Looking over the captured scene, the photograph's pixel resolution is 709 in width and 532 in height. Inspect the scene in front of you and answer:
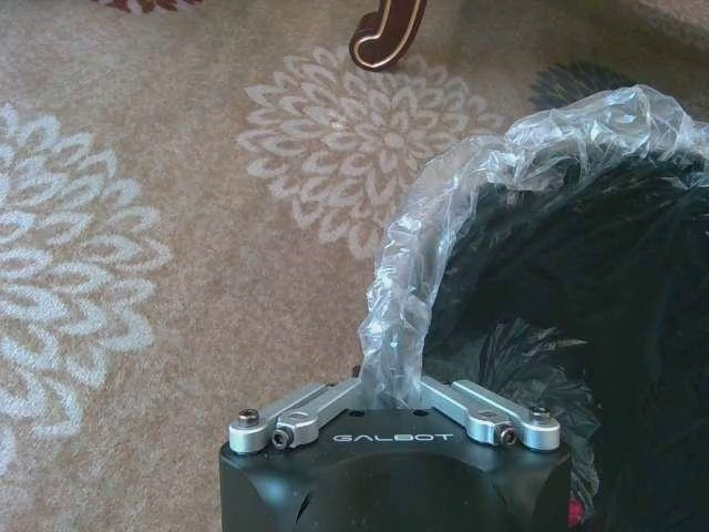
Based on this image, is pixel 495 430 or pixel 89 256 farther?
pixel 89 256

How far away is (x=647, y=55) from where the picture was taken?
990 millimetres

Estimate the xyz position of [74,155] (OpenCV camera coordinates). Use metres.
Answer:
(-0.346, -0.143, 0.530)

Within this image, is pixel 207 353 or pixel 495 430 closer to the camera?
pixel 495 430

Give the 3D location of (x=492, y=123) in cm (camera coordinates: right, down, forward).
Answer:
(23.4, -25.7, 75.1)

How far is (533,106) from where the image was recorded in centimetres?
80.1

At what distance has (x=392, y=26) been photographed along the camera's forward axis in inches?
26.24

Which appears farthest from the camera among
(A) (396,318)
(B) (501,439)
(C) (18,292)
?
(C) (18,292)

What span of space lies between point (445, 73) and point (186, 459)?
0.725 metres

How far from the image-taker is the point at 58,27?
614 millimetres

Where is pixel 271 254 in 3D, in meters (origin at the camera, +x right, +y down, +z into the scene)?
(-0.104, -0.022, 0.535)

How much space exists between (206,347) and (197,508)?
0.503 ft

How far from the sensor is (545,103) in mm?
815

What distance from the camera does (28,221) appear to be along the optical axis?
0.481m

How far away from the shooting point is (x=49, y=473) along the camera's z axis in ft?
1.259

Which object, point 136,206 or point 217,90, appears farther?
point 217,90

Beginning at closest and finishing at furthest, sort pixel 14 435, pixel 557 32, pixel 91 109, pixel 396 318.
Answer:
pixel 396 318 < pixel 14 435 < pixel 91 109 < pixel 557 32

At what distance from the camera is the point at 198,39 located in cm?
67.3

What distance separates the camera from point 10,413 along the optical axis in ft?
1.302

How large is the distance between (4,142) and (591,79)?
3.295 feet

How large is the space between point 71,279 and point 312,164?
0.328 meters

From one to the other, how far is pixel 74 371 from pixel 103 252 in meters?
0.135

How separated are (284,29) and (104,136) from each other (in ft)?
1.170
